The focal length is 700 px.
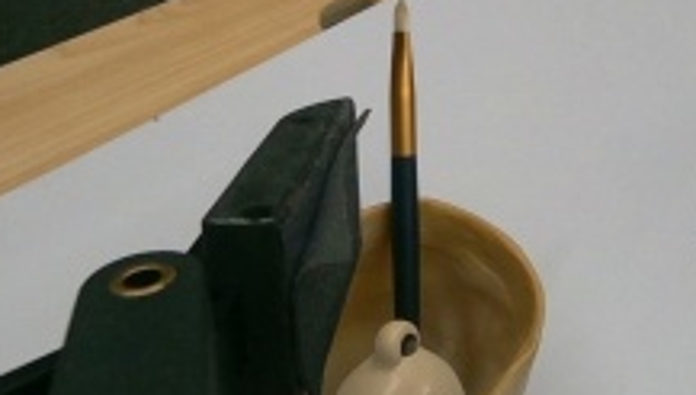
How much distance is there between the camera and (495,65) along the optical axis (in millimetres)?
371

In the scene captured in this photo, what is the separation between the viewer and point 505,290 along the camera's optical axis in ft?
0.67

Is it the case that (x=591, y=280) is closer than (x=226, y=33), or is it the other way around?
(x=591, y=280)

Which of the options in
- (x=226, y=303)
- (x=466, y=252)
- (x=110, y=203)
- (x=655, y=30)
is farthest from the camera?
(x=655, y=30)

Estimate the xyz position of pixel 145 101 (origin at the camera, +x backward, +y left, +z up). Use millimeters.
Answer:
(-372, 101, 50)

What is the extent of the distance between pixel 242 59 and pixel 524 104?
0.16 metres

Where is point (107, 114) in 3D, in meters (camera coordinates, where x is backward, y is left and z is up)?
(-0.365, 0.117, 0.042)

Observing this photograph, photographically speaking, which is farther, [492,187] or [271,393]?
[492,187]

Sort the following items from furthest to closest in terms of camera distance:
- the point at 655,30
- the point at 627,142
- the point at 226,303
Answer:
the point at 655,30 > the point at 627,142 > the point at 226,303

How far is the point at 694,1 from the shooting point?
16.56 inches

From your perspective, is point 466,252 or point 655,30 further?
point 655,30

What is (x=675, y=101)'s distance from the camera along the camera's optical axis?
0.36 meters

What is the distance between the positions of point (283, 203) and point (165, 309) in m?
0.02

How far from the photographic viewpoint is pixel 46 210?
0.985 ft

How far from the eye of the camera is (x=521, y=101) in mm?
353

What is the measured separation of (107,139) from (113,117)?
0.050 feet

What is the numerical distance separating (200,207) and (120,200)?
3.2 cm

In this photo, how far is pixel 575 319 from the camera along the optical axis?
0.894 ft

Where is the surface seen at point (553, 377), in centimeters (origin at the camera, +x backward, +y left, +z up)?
(-25.7, -7.6, -6.7)

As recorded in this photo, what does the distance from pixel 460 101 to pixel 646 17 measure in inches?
6.10

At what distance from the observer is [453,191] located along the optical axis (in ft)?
1.03

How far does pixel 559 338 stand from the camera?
26.7cm

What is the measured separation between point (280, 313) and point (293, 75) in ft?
0.96
